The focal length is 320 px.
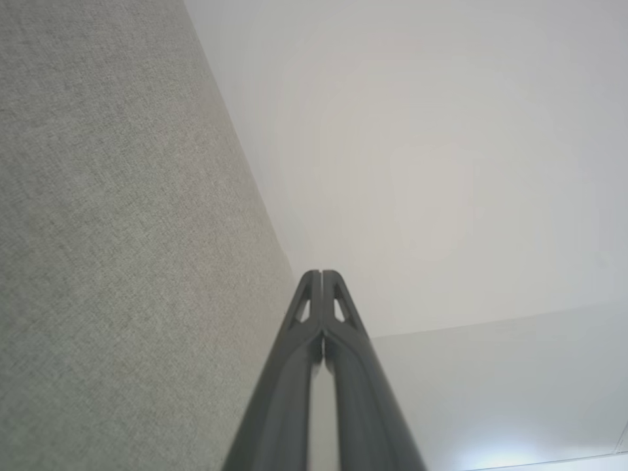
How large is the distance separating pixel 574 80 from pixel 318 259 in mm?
570

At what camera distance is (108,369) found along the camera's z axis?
161 millimetres

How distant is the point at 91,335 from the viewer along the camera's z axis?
6.16 inches

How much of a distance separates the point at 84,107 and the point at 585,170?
75.4 cm

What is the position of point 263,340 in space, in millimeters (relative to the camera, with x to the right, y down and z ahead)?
(-51, 107, 324)

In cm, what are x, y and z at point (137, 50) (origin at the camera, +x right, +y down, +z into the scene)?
(-13.0, -13.7, 24.3)

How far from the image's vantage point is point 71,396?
142 millimetres

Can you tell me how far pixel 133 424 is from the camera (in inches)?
6.59

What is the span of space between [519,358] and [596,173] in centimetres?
53.3

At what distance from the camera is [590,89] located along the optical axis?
508mm

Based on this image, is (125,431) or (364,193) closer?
(125,431)

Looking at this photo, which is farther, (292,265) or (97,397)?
(292,265)

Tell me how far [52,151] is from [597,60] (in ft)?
2.326

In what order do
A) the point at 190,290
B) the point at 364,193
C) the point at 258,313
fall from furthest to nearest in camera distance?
the point at 364,193 → the point at 258,313 → the point at 190,290

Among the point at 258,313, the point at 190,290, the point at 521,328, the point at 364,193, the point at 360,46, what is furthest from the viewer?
the point at 521,328

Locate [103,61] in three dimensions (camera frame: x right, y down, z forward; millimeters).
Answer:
(-131, -109, 205)

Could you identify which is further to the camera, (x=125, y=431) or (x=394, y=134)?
(x=394, y=134)

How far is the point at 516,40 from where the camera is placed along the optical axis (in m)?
0.491

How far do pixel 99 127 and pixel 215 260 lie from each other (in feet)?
0.410

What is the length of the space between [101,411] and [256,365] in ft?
0.520

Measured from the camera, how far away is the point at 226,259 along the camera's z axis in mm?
290

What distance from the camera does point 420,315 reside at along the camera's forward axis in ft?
2.607

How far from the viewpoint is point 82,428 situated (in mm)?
143
